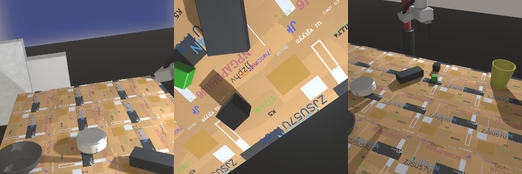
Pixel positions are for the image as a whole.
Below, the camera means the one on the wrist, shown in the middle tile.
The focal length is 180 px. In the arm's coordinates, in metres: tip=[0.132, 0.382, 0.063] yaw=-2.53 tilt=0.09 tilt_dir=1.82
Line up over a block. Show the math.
Block: pixel (223, 26)
Where the gripper would land: (265, 75)
Offset right in the picture ≈ -0.041 m
Offset up in the picture ≈ 0.060 m
Picture right, in the arm's axes = (cos(yaw), sin(yaw)) = (cos(-2.53), sin(-2.53)) = (-0.819, -0.574)
Picture up, in the arm's axes = (-sin(yaw), cos(yaw)) = (0.574, -0.819)
Move = offset right · picture right + offset up · picture up = -0.041 · (-0.819, -0.574) + 0.060 · (0.574, -0.819) = (0.068, -0.026) m
Goal = tip + move = (0.132, 0.382) + (0.068, -0.026) = (0.200, 0.356) m
Length of the move = √(0.068² + (-0.026)²) = 0.073 m
Already lined up (within 0.02 m)? 0.073 ≥ 0.02, so no
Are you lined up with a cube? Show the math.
Cube: pixel (234, 112)
Where the gripper would land: (265, 75)
Offset right in the picture ≈ -0.037 m
Offset up in the picture ≈ -0.039 m
Picture right, in the arm's axes = (cos(yaw), sin(yaw)) = (cos(-2.53), sin(-2.53)) = (-0.819, -0.574)
Picture up, in the arm's axes = (-sin(yaw), cos(yaw)) = (0.574, -0.819)
Move = offset right · picture right + offset up · picture up = -0.037 · (-0.819, -0.574) + (-0.039) · (0.574, -0.819) = (0.008, 0.053) m
Goal = tip + move = (0.132, 0.382) + (0.008, 0.053) = (0.140, 0.435) m
Length of the move = √(0.008² + 0.053²) = 0.054 m
Lined up (within 0.02 m)? 0.054 ≥ 0.02, so no
